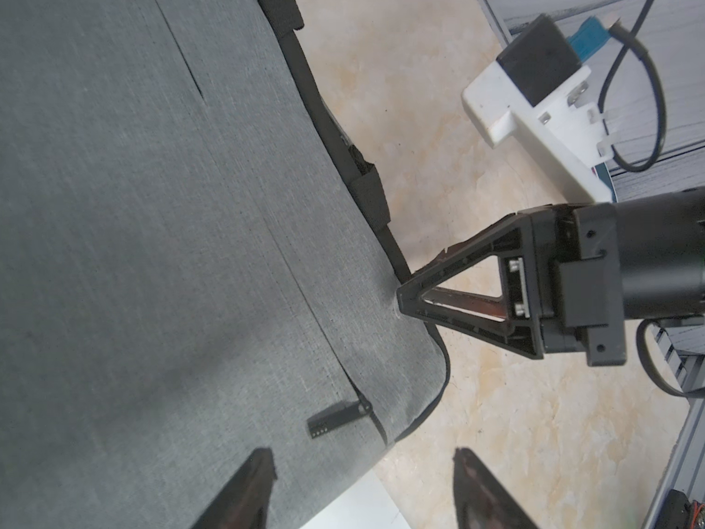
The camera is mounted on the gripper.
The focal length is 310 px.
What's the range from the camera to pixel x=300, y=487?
150 millimetres
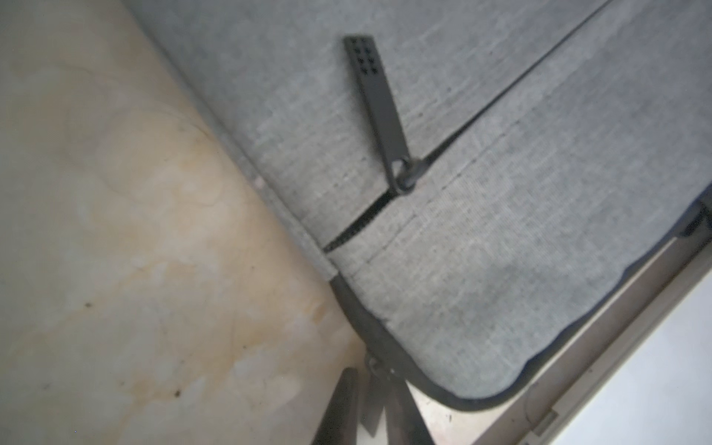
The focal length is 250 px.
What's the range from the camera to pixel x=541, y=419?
102 millimetres
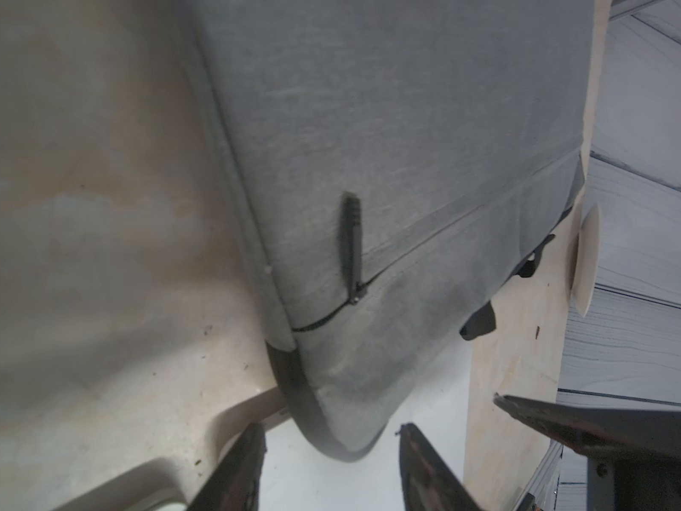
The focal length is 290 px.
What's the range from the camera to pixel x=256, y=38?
69 millimetres
